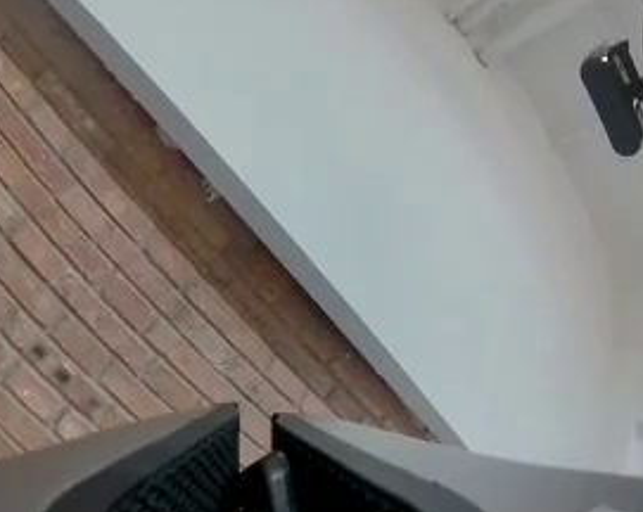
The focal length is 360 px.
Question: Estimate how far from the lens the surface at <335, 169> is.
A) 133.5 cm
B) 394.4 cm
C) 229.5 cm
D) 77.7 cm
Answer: D) 77.7 cm

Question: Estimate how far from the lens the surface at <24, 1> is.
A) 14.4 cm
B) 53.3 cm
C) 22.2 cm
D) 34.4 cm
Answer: B) 53.3 cm

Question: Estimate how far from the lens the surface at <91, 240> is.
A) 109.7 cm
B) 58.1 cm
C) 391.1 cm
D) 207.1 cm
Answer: B) 58.1 cm

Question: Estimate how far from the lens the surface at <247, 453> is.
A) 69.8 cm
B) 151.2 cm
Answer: A) 69.8 cm

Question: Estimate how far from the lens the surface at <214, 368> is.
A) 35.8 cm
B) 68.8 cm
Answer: B) 68.8 cm

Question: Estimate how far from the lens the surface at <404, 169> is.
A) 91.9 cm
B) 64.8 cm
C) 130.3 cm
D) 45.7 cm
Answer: A) 91.9 cm

